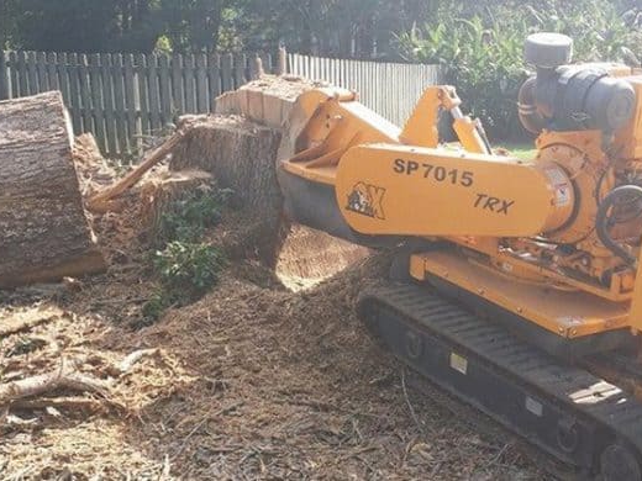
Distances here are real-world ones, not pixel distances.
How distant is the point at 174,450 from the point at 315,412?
2.61 feet

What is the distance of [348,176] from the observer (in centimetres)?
603

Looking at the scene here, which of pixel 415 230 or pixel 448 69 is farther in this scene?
pixel 448 69

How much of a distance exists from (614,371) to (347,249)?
345cm

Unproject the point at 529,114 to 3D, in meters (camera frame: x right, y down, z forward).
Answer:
(1.03, -0.63, 5.29)

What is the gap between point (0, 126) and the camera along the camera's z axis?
708cm

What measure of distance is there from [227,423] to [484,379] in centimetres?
129

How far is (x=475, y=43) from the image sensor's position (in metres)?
18.3

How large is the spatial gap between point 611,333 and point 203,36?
1614 centimetres

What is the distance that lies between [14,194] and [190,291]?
4.45ft

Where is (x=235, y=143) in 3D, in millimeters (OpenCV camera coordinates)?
(-656, -741, 7954)

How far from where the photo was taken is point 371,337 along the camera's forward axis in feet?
19.8

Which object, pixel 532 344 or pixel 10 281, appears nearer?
pixel 532 344

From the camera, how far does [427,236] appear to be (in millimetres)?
5698

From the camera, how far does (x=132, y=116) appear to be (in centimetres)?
1267

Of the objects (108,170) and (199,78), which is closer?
(108,170)

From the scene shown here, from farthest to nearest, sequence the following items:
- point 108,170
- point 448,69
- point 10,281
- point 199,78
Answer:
1. point 448,69
2. point 199,78
3. point 108,170
4. point 10,281

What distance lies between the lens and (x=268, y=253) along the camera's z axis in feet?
25.4

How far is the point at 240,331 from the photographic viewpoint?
20.5ft

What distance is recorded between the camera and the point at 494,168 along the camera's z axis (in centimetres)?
511

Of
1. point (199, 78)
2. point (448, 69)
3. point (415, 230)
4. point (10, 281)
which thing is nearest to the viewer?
point (415, 230)

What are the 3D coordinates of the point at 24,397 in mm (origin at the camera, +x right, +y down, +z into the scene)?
(-1537, 816, 5312)

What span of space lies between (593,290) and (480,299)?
643 mm
